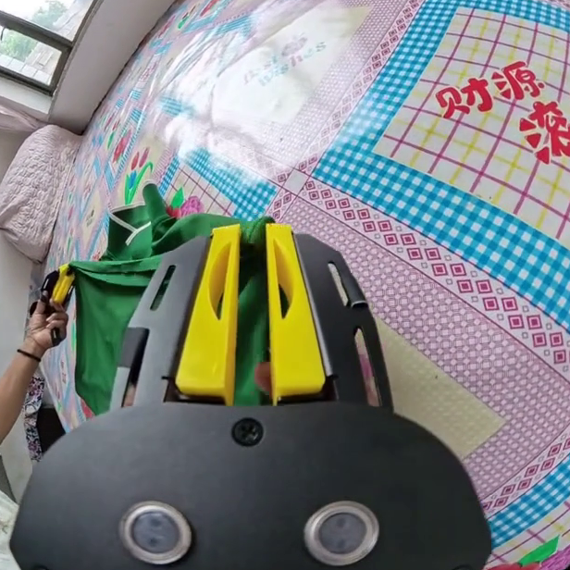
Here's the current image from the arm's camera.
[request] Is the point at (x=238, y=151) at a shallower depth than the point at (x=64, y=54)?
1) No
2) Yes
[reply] 2
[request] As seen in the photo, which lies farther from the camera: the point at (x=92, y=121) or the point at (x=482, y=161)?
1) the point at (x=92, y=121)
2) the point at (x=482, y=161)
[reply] 1
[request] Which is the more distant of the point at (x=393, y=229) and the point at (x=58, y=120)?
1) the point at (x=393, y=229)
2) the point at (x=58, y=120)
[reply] 2
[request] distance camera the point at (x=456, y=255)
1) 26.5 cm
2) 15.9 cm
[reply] 2
